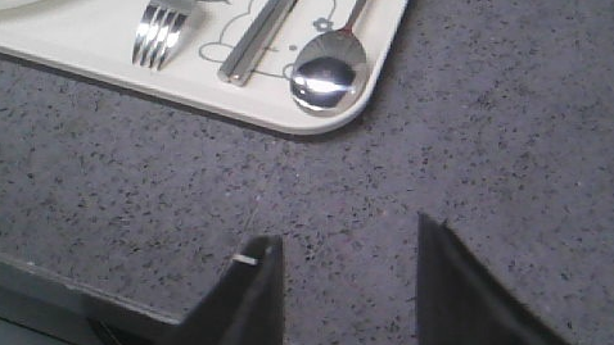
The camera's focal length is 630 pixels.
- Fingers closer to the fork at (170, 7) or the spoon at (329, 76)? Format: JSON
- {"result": "spoon"}
